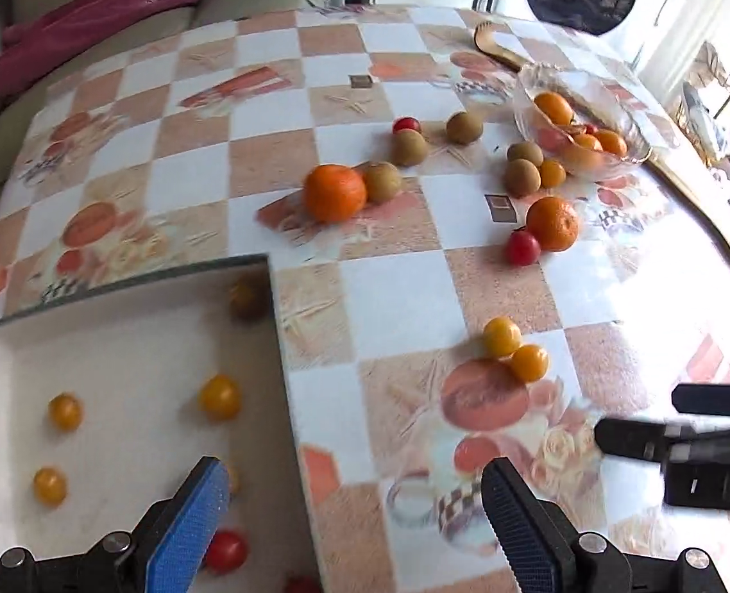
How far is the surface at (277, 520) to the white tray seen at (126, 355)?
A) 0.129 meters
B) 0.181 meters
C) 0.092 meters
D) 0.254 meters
A)
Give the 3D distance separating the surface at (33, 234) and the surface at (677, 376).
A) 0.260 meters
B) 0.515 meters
B)
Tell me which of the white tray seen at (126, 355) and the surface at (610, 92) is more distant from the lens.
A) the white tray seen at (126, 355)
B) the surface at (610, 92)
B)
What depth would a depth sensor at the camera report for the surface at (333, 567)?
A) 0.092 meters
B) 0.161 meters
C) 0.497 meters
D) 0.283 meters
B)
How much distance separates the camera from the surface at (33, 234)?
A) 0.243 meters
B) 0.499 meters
A)
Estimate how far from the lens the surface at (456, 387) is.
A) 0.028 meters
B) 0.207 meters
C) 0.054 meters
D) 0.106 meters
B)
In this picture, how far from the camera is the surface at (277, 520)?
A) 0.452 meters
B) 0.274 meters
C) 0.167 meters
C)
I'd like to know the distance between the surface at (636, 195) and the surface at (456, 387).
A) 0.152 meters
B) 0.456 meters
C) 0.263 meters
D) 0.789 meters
C)
